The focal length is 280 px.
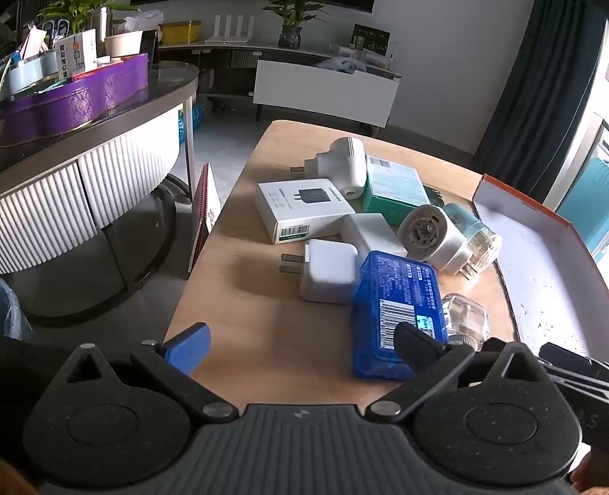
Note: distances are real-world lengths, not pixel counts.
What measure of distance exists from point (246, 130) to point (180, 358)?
4.547 feet

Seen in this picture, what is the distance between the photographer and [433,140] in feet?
5.184

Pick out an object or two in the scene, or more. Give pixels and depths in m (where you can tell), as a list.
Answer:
- red-edged notebook (204, 213): 0.564 m
- dark curtain (533, 76)
- low white cabinet (324, 91): 1.040 m
- purple tin (76, 99)
- white charger box (305, 209): 0.242 m
- teal box (396, 187): 0.290 m

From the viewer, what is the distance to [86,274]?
0.572 meters

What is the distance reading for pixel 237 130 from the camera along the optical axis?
1.265m

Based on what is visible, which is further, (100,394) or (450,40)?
(450,40)

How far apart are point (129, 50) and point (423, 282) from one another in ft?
2.160

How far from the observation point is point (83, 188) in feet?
1.108

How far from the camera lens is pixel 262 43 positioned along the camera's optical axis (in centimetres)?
109.6

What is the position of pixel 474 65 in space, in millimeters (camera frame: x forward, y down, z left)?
(1112, -1126, -966)

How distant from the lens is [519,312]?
24.2 cm

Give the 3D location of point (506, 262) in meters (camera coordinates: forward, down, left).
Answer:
(0.293, 0.000, -0.254)

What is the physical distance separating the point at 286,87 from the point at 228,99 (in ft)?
1.773

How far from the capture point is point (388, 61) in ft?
3.554

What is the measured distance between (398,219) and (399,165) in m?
0.100

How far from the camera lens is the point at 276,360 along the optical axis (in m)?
0.176

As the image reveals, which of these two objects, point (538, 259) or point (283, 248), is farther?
point (538, 259)

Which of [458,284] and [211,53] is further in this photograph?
[211,53]
